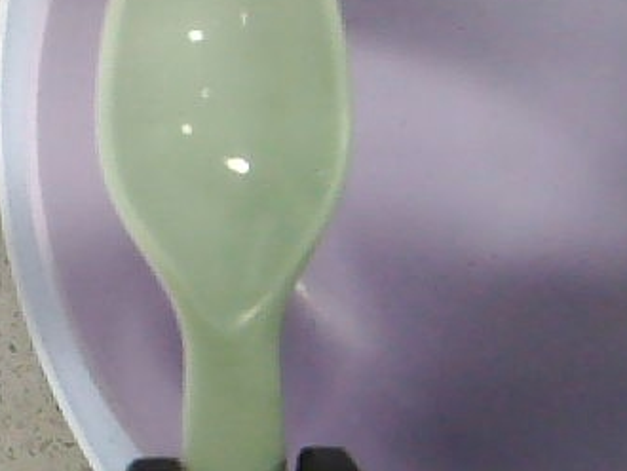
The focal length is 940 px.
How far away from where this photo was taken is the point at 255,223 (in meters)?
0.121

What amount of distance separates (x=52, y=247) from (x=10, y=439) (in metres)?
0.118

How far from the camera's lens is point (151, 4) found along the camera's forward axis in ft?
0.402

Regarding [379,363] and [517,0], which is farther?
[379,363]

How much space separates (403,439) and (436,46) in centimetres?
7.5

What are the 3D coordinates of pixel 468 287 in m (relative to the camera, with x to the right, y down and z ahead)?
(0.029, 0.010, 0.182)

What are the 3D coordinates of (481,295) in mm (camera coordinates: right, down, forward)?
(32, 12, 181)

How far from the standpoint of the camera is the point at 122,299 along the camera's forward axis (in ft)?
0.606

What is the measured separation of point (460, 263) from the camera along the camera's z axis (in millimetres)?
182

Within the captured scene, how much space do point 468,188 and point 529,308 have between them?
0.082ft

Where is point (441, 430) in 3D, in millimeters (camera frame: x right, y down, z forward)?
(24, 37, 180)

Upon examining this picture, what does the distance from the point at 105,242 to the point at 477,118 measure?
7.5cm

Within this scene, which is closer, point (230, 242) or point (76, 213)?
point (230, 242)

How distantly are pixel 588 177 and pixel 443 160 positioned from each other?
0.086 feet

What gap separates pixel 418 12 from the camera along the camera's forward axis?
6.89 inches

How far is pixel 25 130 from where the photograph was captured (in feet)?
0.619

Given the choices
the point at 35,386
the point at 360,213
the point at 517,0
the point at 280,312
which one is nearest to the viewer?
the point at 280,312

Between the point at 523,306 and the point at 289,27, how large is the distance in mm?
78

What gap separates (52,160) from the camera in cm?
18.5

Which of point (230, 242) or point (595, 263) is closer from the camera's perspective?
point (230, 242)

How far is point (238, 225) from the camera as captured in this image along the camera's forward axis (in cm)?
12.1

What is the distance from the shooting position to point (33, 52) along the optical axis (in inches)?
7.33

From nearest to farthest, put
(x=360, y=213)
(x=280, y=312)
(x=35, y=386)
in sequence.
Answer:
(x=280, y=312), (x=360, y=213), (x=35, y=386)
